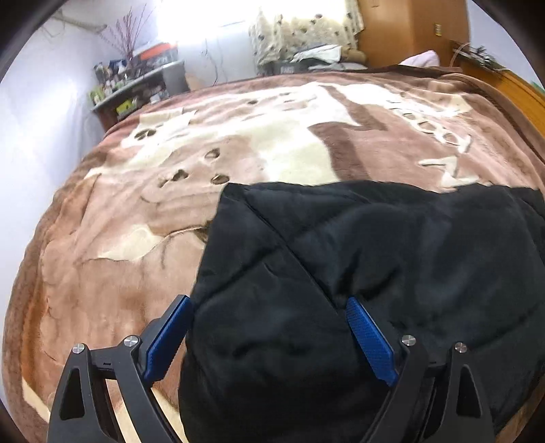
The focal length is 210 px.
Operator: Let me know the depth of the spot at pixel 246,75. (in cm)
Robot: 135.1 centimetres
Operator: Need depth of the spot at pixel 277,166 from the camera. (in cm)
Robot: 33.0 centimetres
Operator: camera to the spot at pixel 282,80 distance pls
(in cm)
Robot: 70.7 centimetres
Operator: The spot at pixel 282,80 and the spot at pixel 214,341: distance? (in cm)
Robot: 94.1 centimetres
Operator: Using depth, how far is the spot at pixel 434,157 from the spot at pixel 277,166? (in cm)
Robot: 32.4 centimetres
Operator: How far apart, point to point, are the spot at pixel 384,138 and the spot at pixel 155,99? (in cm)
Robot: 154.5 centimetres
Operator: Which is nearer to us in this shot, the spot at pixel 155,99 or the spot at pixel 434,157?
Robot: The spot at pixel 434,157
